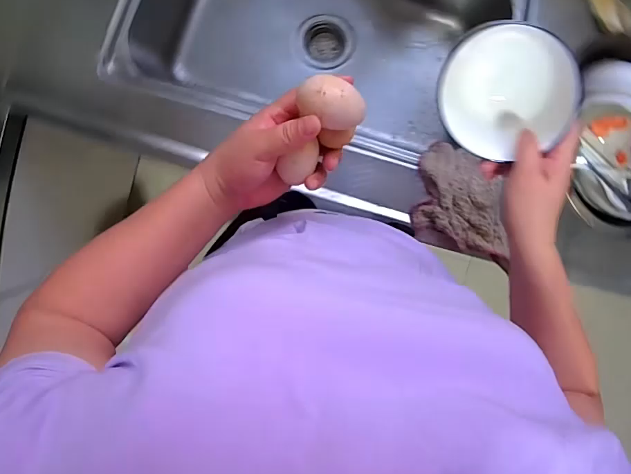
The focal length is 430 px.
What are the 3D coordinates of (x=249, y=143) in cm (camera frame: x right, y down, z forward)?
(-5.1, -7.1, 32.1)

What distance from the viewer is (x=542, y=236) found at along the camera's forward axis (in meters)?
0.335

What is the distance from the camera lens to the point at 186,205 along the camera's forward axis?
336mm

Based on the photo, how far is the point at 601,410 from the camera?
342mm

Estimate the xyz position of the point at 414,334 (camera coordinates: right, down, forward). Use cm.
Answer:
(5.0, 5.1, 21.1)

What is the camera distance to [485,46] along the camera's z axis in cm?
34.1

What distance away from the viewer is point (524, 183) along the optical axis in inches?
13.16

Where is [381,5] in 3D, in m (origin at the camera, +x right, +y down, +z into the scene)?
(0.128, -0.434, 0.718)

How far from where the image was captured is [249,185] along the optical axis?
33.9cm

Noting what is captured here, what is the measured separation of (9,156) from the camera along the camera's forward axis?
61.6 centimetres

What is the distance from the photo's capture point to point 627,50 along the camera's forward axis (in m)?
0.435

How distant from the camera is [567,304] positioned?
0.350 meters

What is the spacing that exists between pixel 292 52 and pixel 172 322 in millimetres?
679
